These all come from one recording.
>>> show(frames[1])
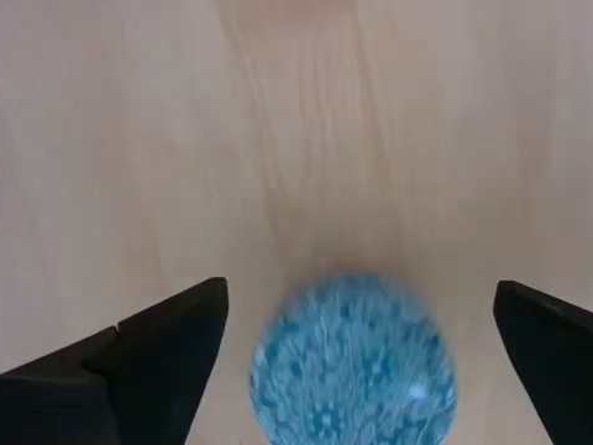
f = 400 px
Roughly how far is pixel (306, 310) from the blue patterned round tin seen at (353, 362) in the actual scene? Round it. ~0.02 m.
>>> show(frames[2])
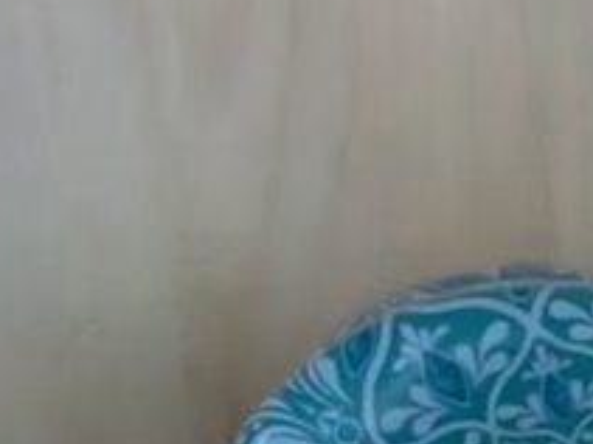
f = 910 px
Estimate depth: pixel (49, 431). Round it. ~0.12 m.
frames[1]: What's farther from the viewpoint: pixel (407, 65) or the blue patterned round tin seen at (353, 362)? Pixel (407, 65).
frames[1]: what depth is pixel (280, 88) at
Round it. ~0.15 m.
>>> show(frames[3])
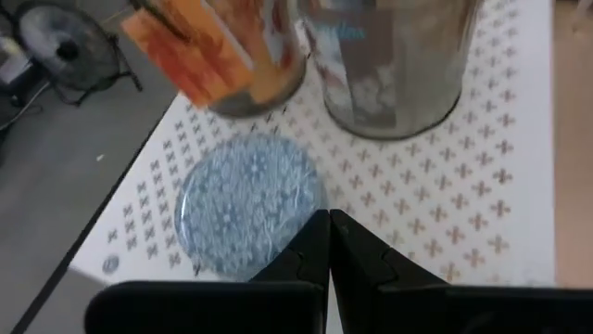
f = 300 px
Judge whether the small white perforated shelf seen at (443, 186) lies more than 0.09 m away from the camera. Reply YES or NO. YES.
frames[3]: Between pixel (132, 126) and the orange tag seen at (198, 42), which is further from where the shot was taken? Pixel (132, 126).
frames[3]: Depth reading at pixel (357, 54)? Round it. ~0.12 m.
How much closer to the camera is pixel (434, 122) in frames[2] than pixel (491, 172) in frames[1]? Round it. 0.03 m.
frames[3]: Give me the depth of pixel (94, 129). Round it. ~1.86 m.
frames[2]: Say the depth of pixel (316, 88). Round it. ~0.11 m.
